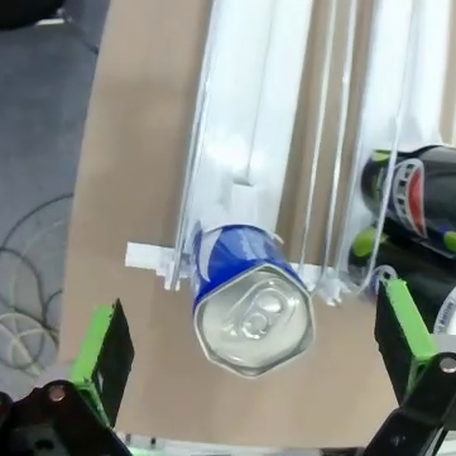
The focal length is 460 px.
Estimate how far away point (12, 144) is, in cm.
117.6
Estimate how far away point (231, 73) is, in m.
0.313
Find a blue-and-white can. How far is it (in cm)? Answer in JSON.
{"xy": [252, 311], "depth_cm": 18.3}
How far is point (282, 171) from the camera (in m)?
0.323
